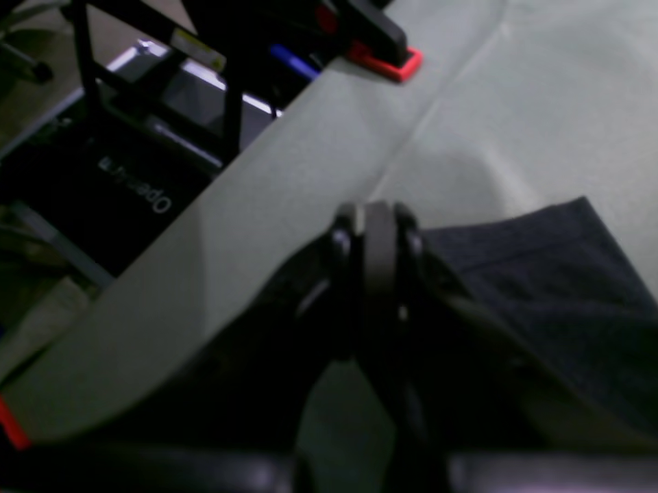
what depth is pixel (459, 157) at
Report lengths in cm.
24.0
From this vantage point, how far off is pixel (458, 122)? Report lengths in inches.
10.0
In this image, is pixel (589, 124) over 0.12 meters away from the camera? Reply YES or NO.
YES
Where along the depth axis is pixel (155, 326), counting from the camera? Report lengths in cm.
22.3
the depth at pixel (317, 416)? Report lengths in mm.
184
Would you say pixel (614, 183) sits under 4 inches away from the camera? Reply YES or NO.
NO
